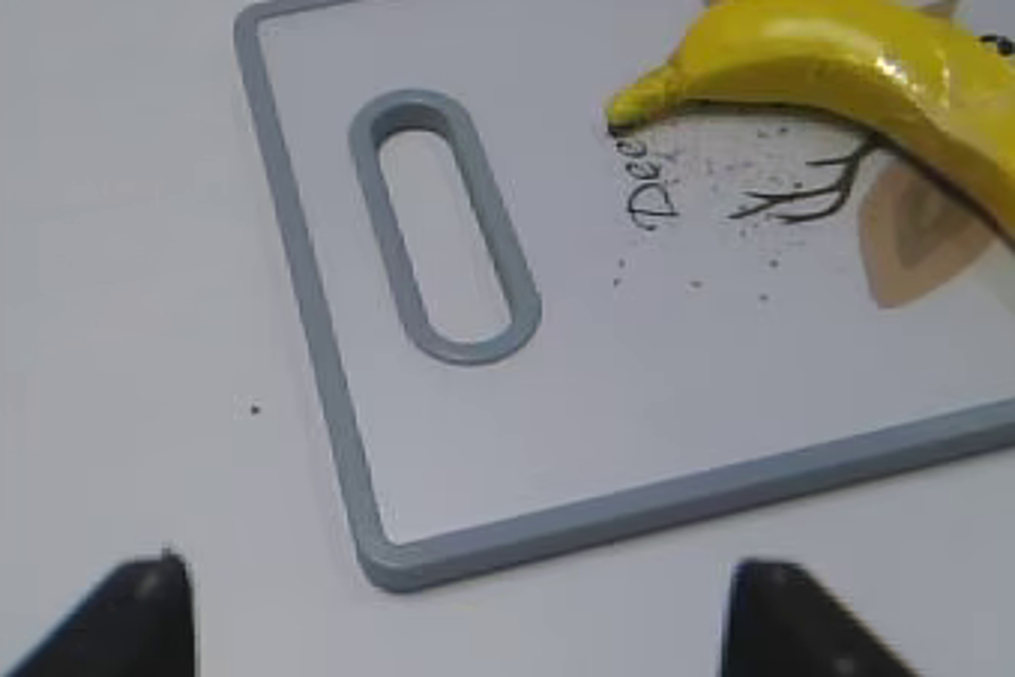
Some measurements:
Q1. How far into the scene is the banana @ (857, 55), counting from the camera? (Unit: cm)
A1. 44 centimeters.

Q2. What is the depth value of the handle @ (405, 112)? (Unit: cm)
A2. 48 centimeters.

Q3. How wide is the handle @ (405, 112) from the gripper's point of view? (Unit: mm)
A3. 39 millimeters.

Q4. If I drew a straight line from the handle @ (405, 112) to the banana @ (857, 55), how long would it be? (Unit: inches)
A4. 6 inches.

